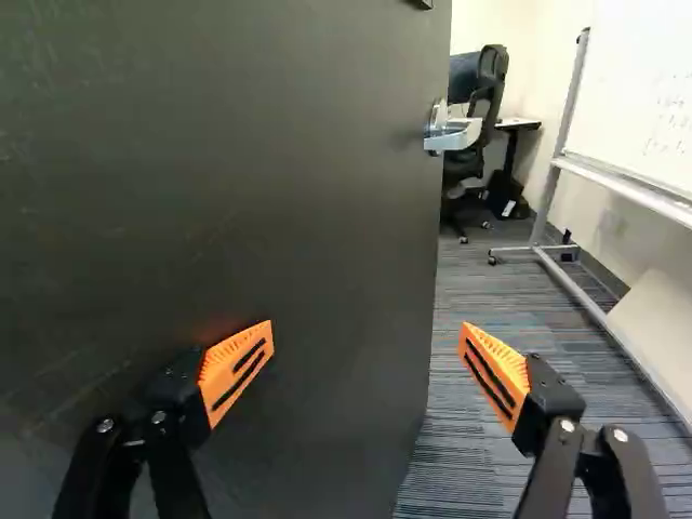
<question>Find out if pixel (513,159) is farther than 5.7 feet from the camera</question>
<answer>Yes</answer>
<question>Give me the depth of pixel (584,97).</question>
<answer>3.9 feet</answer>
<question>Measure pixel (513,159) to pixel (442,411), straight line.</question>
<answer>8.5 feet</answer>
